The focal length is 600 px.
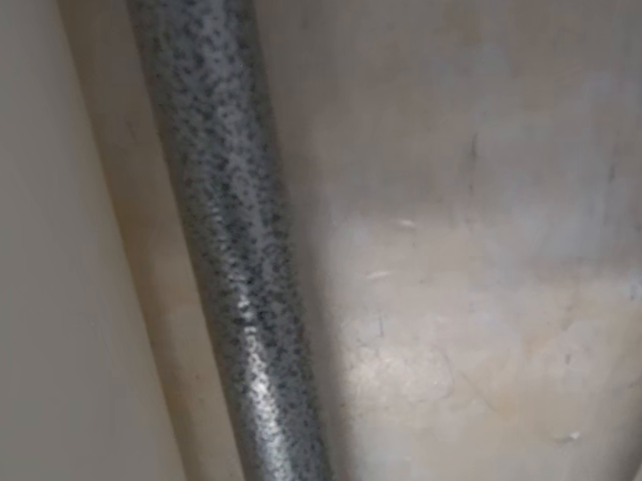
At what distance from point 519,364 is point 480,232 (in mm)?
33

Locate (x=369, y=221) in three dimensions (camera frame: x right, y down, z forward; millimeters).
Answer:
(11, -4, 135)

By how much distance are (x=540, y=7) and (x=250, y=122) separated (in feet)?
0.196

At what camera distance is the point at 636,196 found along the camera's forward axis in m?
0.126

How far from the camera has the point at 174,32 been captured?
99 millimetres

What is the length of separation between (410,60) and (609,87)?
0.130ft

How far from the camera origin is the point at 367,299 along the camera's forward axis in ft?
0.463

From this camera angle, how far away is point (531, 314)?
0.138 metres

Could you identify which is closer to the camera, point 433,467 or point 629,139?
point 629,139

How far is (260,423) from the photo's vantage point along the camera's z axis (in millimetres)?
126

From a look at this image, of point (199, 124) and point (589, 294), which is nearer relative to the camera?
point (199, 124)

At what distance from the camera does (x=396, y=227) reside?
0.134m

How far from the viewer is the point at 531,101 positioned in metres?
0.122

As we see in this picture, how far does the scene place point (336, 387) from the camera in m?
0.151

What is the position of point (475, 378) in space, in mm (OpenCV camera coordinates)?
(37, 31, 145)

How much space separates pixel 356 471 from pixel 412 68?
0.318 feet

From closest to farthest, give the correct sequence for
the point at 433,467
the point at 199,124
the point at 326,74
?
the point at 199,124 < the point at 326,74 < the point at 433,467
